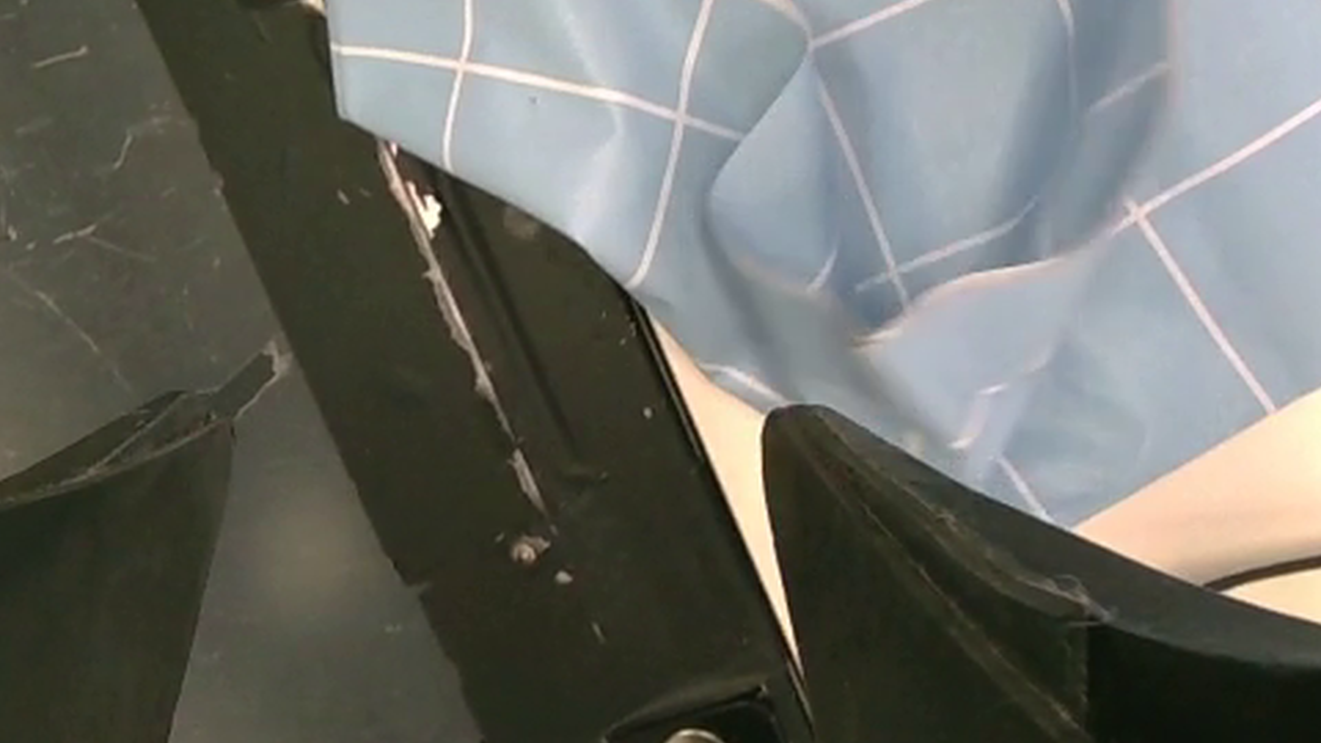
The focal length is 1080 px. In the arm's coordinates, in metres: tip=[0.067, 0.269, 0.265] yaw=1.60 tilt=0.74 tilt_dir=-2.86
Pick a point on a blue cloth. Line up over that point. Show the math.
Blue cloth: at (813, 28)
Going straight down, the gripper lands at: (657, 221)
Offset right in the image ~ 0.051 m
Offset up in the image ~ 0.068 m
Image right, in the arm's axes = (cos(yaw), sin(yaw)) = (cos(1.60), sin(1.60)) = (-0.029, 1.000)
Image up, in the arm's axes = (-sin(yaw), cos(yaw)) = (-1.000, -0.029)
Move = offset right * image right + offset up * image up = 0.051 * (-0.029, 1.000) + 0.068 * (-1.000, -0.029) = (-0.069, 0.049) m
Target = tip + move = (0.067, 0.269) + (-0.069, 0.049) = (-0.002, 0.318) m
Distance to move = sqrt((-0.069)**2 + 0.049**2) = 0.085 m
Already lined up (within 0.02 m)? 0.085 >= 0.02, so no
